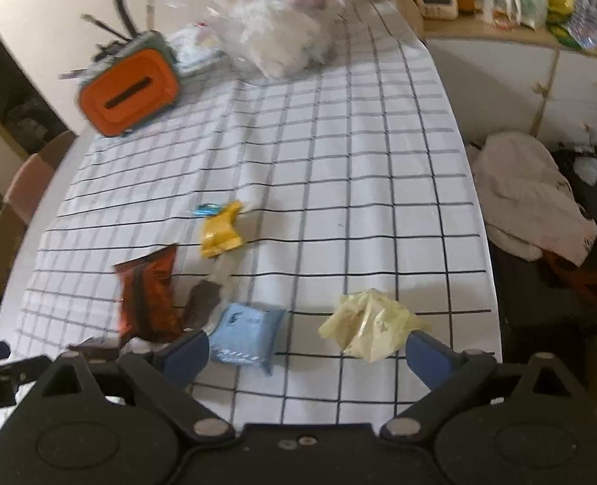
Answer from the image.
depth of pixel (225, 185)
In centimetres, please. approximately 40.6 centimeters
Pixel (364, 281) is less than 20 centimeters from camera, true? no
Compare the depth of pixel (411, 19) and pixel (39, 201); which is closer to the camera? pixel (411, 19)
